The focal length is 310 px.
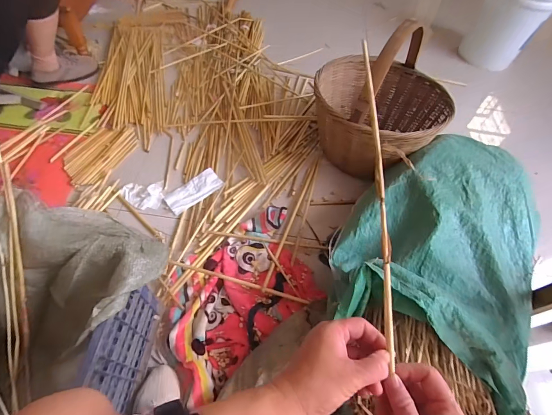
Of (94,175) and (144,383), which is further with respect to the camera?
(94,175)

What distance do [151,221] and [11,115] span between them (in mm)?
659

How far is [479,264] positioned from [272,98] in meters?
0.923

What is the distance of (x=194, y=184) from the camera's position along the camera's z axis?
0.974 metres

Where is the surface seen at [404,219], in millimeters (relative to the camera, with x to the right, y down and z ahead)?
(308, 30, 738)

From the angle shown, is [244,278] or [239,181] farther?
[239,181]

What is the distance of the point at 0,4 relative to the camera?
0.867 meters

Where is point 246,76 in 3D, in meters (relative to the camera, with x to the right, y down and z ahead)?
(-0.121, -0.544, 1.281)

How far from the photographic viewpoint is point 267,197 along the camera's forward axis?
98.4 centimetres

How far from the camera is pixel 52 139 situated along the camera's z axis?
1.005 meters

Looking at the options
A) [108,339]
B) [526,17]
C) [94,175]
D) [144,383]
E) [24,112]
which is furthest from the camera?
[526,17]

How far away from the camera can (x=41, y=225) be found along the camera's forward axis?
521 millimetres

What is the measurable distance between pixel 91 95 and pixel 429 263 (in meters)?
1.254

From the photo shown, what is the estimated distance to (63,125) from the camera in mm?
1051

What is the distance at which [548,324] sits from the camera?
88.7 cm

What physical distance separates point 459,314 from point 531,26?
1.549m

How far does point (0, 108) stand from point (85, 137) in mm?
345

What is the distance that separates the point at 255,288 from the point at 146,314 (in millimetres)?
260

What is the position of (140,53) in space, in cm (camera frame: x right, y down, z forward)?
(-58.3, -66.0, 132.1)

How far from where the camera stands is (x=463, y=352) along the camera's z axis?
53.8cm

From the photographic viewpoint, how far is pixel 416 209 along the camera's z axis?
2.428ft

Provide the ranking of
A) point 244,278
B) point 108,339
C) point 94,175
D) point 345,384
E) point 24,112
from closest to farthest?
point 345,384, point 108,339, point 244,278, point 94,175, point 24,112

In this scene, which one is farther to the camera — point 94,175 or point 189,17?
point 189,17
